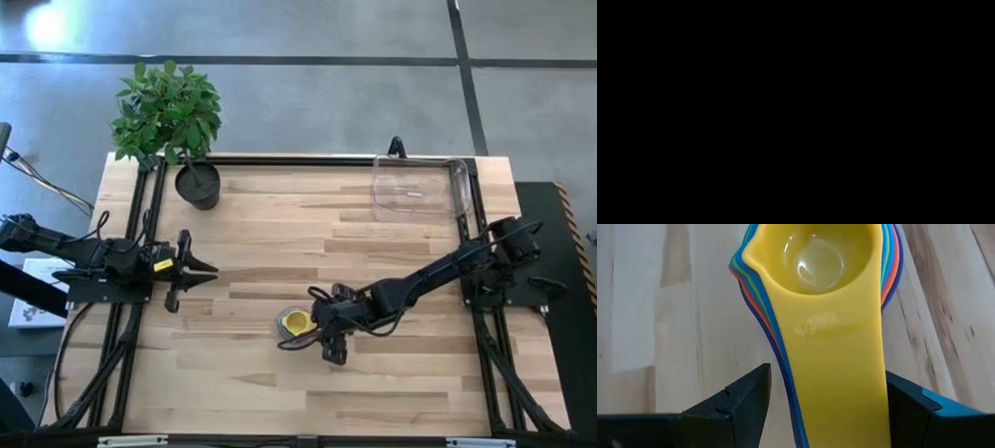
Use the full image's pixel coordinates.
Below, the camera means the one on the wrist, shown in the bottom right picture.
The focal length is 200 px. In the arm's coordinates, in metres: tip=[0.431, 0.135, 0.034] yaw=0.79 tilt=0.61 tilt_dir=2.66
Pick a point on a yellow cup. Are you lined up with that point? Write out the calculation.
Yellow cup: at (814, 261)
Spot straight below the gripper: (818, 371)
Gap right in the picture ≈ 0.004 m
Gap up in the picture ≈ 0.042 m
Picture right, in the arm's axes = (cos(yaw), sin(yaw)) = (cos(0.79), sin(0.79)) = (0.704, 0.710)
Picture up, in the arm's axes = (-sin(yaw), cos(yaw)) = (-0.710, 0.704)
Move = gap right * picture right + gap up * picture up = 0.004 * (0.704, 0.710) + 0.042 * (-0.710, 0.704) = (-0.027, 0.032) m
Goal = tip + move = (0.431, 0.135) + (-0.027, 0.032) = (0.404, 0.167) m
Distance to move = sqrt((-0.027)^2 + 0.032^2) = 0.042 m
Lined up (within 0.02 m)? 0.042 >= 0.02, so no
